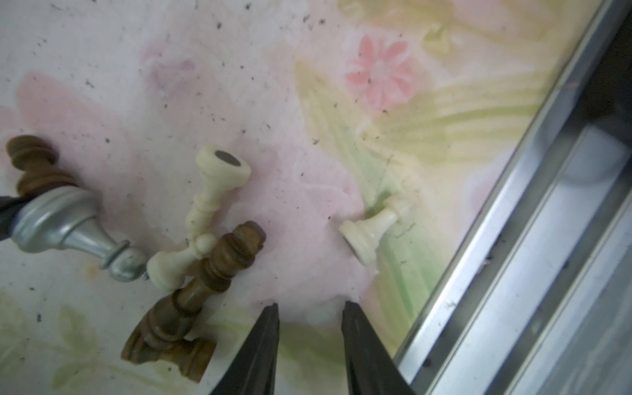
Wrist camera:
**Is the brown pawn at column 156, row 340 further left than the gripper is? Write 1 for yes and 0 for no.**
1

